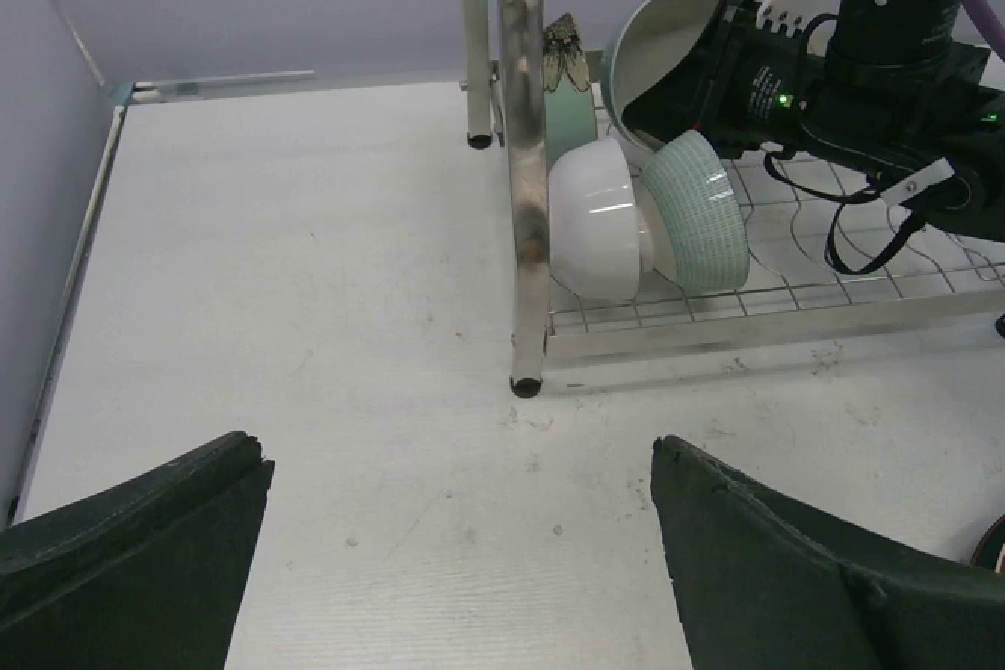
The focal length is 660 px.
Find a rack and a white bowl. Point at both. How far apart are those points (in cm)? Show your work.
Rack: at (954, 276), depth ≈ 52.3 cm
White bowl: at (594, 235), depth ≈ 40.3 cm
Offset in the image plane ≈ 31.4 cm
Depth offset = 52.3 − 40.3 = 12.0 cm
Straight-line distance = √(offset in the image plane² + depth offset²) = √(31.4² + 12.0²) = 33.6 cm
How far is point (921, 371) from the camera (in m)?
0.48
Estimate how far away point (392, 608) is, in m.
0.41
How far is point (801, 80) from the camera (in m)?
0.39
